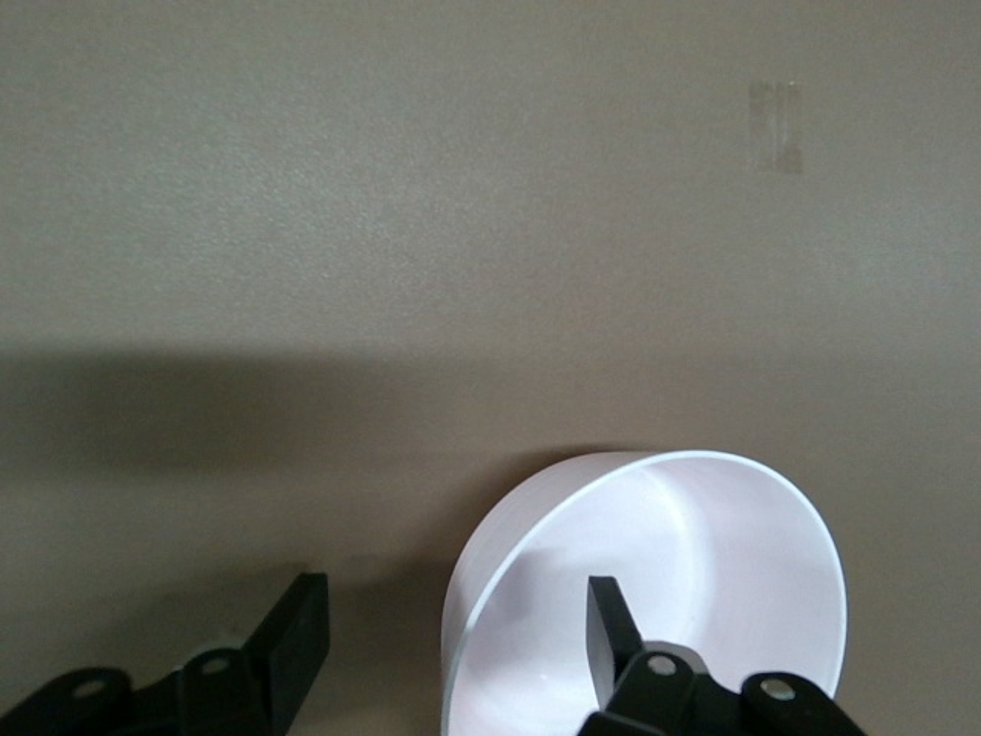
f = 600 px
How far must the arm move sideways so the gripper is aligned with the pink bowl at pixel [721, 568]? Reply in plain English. The arm's lateral step to align the jaws with the pink bowl at pixel [721, 568] is 8.6 centimeters right.
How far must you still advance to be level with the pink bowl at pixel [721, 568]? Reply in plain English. The pink bowl at pixel [721, 568] lies ahead of the gripper tips, along the gripper axis, by 3.4 centimeters.
